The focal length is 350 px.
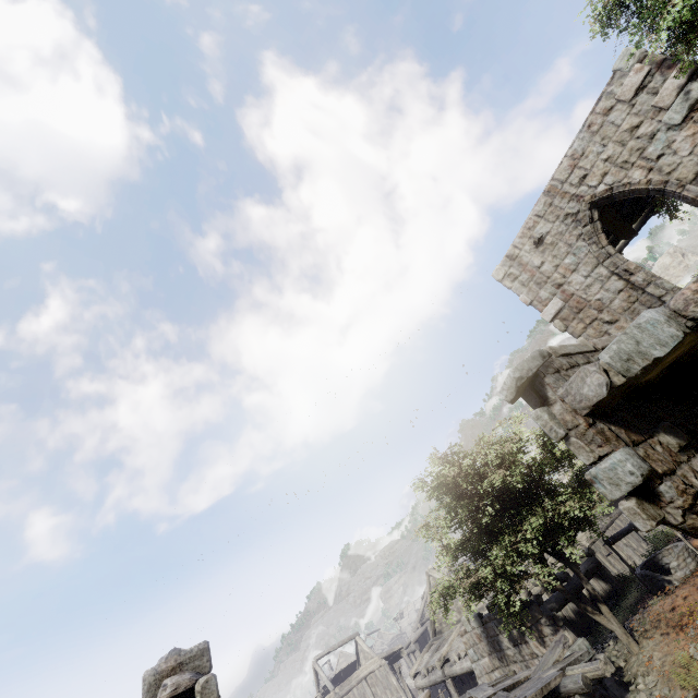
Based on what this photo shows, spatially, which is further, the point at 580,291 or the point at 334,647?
the point at 334,647

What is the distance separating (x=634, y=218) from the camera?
11656 millimetres

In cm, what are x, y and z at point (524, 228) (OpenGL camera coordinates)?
(529, 364, -1055)

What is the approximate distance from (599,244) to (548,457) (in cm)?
714

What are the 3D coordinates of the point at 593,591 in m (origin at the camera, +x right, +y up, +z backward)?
(7.64, -7.57, -10.89)

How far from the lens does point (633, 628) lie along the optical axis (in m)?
10.8

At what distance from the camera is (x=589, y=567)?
1717 cm

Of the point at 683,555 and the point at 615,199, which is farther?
the point at 683,555

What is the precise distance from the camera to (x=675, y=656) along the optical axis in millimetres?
8922

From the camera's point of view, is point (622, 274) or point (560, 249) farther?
point (560, 249)

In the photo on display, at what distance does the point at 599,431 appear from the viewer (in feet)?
14.1

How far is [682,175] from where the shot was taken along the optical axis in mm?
7516

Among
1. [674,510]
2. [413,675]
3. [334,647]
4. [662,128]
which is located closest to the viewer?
[674,510]

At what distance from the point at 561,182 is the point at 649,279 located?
344 centimetres

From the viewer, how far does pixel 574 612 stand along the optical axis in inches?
693

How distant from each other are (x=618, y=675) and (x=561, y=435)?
10862mm

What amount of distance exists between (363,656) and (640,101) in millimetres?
46260

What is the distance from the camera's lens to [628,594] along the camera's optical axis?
1503 centimetres

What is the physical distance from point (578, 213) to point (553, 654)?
37.4ft

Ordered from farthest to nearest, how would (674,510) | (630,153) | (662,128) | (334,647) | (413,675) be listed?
(334,647) → (413,675) → (630,153) → (662,128) → (674,510)

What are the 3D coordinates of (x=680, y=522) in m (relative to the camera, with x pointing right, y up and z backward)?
(3.57, -1.88, -3.77)

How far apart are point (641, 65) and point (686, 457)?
873 cm

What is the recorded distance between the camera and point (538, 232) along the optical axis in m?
10.2
